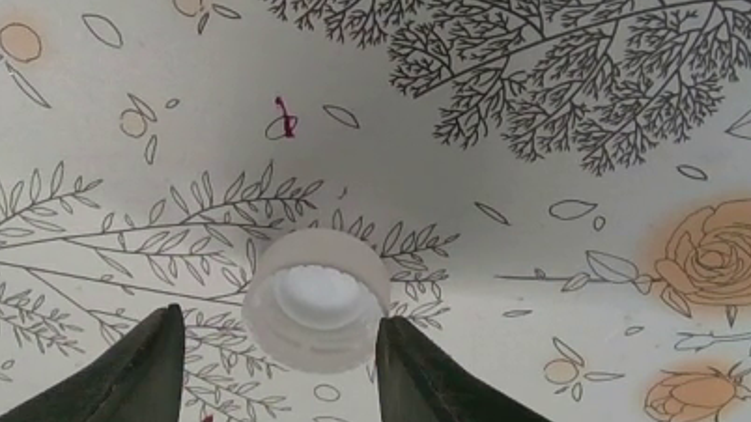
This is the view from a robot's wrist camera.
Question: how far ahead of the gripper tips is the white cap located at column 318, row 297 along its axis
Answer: 0.008 m

